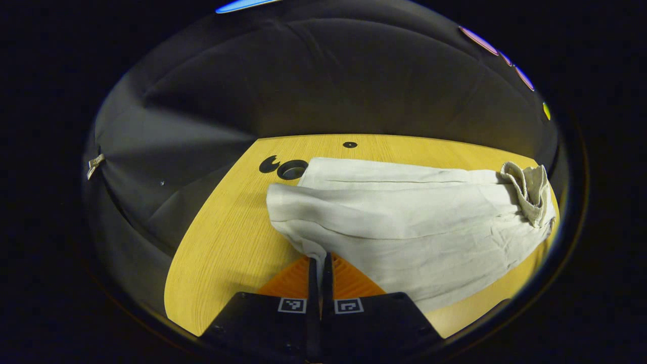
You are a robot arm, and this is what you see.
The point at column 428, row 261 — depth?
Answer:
The camera is 12.1 cm from the point at column 428, row 261.
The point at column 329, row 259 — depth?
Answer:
The camera is 12.4 cm from the point at column 329, row 259.
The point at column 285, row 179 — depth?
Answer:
The camera is 24.1 cm from the point at column 285, row 179.
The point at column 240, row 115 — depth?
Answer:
The camera is 26.9 cm from the point at column 240, row 115.
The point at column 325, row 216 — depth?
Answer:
The camera is 17.1 cm from the point at column 325, row 216.
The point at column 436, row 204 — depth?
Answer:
The camera is 17.1 cm from the point at column 436, row 204.
